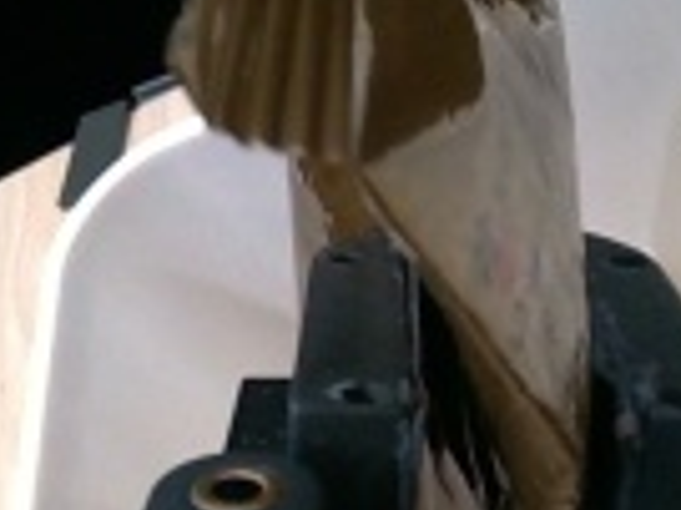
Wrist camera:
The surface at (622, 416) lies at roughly 7 cm from the camera.
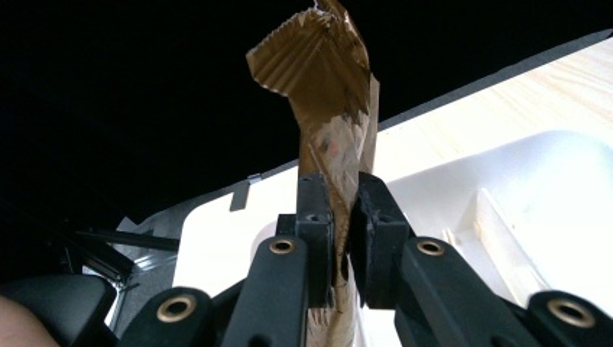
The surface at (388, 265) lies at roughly 8 cm from the camera.
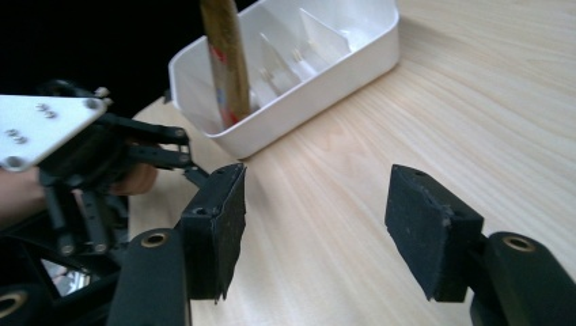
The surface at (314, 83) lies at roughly 28 cm from the camera.
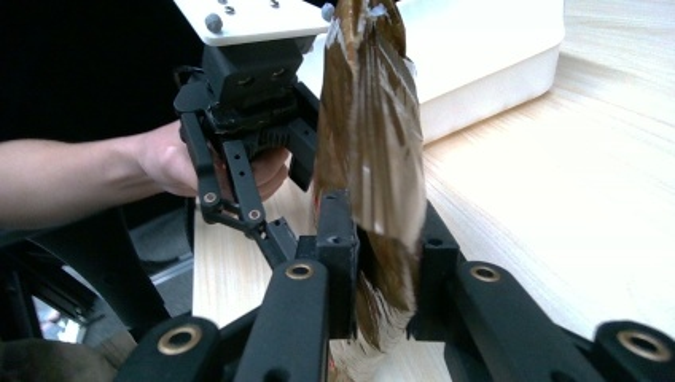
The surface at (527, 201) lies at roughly 23 cm from the camera.
